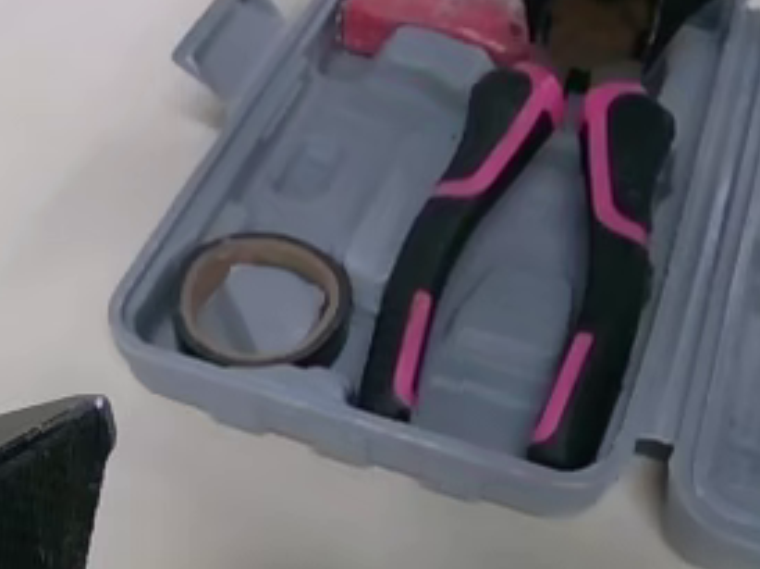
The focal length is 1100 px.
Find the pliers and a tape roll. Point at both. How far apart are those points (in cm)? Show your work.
Pliers: pixel (606, 1), depth ~ 28.0 cm
Tape roll: pixel (217, 259), depth ~ 26.5 cm
Gap in the image plane ~ 11.8 cm
Depth gap = 28.0 - 26.5 = 1.5 cm
Total distance = sqrt(gap in the image plane**2 + depth gap**2) = sqrt(11.8**2 + 1.5**2) = 11.9 cm
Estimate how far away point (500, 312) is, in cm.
26.3
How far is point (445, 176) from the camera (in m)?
0.269
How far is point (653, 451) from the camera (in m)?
0.240
